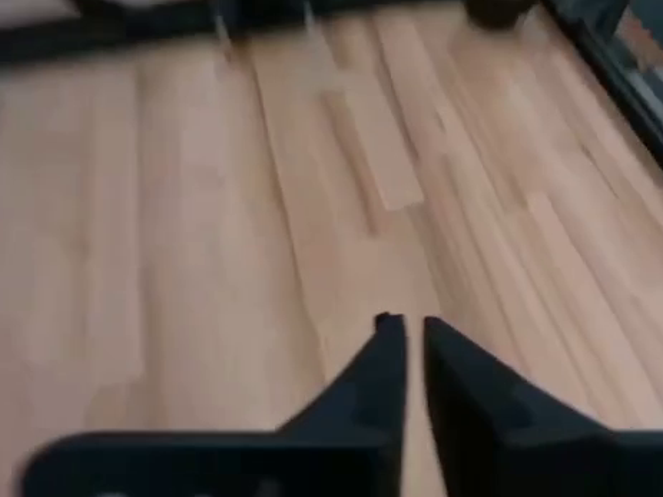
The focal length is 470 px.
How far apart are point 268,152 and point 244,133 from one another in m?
0.038

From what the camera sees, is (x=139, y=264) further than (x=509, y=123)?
No

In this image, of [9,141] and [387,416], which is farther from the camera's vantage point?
[9,141]

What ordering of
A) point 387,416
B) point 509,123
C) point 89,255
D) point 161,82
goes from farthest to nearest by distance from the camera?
point 161,82 → point 509,123 → point 89,255 → point 387,416

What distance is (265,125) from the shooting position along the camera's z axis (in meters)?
0.514

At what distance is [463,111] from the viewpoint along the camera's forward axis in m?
0.509

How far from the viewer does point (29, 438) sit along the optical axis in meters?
0.368

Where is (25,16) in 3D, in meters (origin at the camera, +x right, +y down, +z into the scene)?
(-0.371, -0.283, 0.605)

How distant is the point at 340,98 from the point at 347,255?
0.204 meters

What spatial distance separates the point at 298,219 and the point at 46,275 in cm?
22.9

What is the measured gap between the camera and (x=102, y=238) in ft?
1.490

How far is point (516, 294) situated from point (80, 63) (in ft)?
1.836

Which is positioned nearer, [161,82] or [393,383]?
[393,383]

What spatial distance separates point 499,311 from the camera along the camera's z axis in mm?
391

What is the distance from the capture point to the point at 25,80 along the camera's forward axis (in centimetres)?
57.2

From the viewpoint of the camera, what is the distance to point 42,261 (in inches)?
17.56

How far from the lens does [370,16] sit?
0.600 meters

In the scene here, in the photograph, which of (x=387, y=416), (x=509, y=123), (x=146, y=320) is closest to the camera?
(x=387, y=416)

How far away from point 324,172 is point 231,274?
0.457 feet

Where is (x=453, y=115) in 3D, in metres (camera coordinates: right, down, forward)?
(0.136, -0.148, 0.506)

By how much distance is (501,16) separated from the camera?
54.9cm

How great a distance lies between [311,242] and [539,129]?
280 mm

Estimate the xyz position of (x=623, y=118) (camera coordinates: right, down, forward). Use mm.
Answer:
(327, -146, 490)
